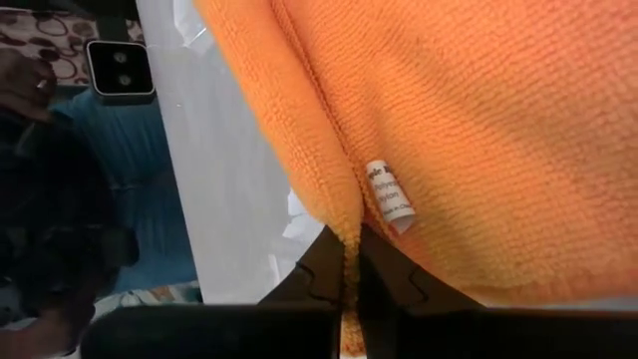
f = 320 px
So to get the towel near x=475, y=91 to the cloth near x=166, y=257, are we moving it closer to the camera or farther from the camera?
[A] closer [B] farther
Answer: B
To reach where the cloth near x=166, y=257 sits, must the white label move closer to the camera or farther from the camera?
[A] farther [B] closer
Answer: A
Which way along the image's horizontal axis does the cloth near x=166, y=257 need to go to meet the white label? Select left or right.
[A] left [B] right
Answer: B
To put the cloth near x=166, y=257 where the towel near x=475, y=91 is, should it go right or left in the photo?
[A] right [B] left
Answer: A
